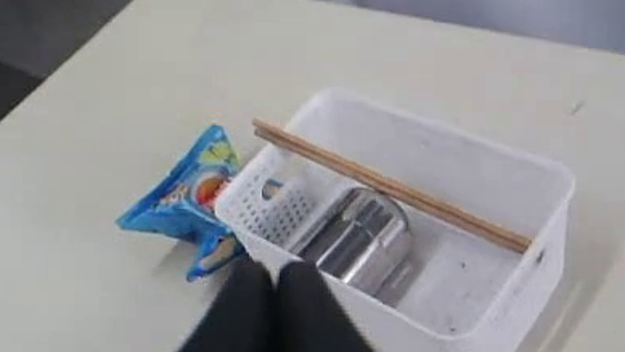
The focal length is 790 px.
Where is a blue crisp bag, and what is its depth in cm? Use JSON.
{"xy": [177, 211], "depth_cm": 62.8}
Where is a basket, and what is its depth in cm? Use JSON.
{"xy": [452, 319], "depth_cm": 55.5}
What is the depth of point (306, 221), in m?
0.651
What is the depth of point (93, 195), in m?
0.777
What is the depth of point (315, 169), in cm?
65.0
